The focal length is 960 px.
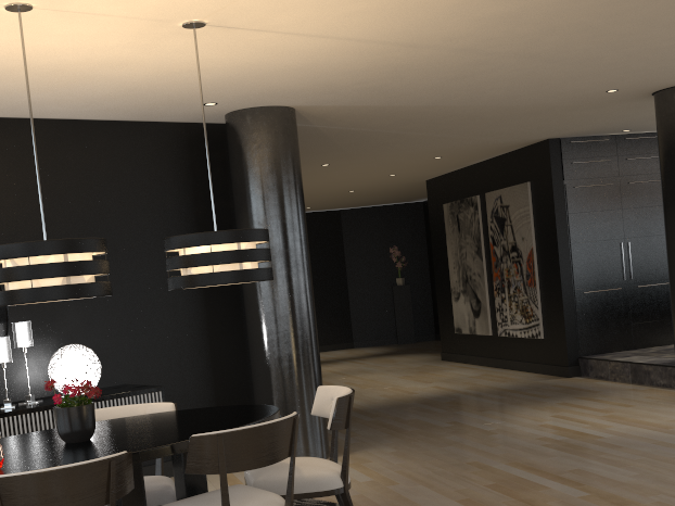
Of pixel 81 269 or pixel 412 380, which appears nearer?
pixel 81 269

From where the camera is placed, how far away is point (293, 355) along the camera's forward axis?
727 centimetres

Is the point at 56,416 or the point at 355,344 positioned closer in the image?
the point at 56,416

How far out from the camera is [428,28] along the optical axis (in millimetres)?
5504

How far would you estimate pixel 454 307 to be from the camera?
45.4ft

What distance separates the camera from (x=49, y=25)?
15.4 feet

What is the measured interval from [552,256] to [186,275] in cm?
719

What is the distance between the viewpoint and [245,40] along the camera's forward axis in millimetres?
5354

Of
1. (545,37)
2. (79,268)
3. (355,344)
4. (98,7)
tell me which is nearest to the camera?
(79,268)

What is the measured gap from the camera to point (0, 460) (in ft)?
12.3

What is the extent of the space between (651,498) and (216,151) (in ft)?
14.2

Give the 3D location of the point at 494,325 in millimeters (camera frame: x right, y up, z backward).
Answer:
(2082, -962, -12701)

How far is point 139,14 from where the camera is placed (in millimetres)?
4671

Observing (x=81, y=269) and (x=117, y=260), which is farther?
(x=117, y=260)

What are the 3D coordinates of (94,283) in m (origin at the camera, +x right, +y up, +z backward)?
(-1.06, -0.14, -4.20)

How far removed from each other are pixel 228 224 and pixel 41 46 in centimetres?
295

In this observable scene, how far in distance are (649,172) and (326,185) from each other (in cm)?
454

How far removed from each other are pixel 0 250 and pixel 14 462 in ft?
2.95

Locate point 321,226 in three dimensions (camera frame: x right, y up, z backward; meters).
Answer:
(-0.31, 0.51, -18.74)

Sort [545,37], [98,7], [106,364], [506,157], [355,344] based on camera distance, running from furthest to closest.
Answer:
[355,344], [506,157], [106,364], [545,37], [98,7]

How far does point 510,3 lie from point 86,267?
2.62 m

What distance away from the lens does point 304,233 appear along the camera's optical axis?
7447 mm

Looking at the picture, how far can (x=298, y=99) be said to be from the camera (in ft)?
23.6
